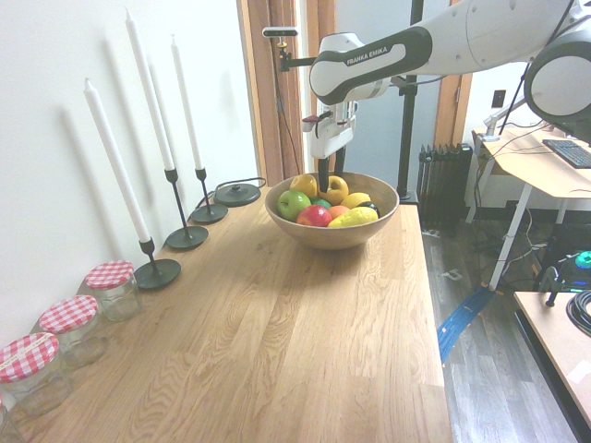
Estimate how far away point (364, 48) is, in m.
0.618
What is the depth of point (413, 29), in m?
0.558
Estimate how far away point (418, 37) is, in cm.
55.3
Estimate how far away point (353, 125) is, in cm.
93.8
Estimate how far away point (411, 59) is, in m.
0.569
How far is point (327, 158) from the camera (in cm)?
85.5
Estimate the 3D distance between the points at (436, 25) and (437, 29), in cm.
0.6
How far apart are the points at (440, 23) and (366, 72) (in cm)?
13.1
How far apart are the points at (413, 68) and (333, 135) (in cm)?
28.7
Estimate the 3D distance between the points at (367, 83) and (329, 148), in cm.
21.1
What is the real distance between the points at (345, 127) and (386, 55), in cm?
31.7
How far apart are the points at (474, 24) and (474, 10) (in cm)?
1.9
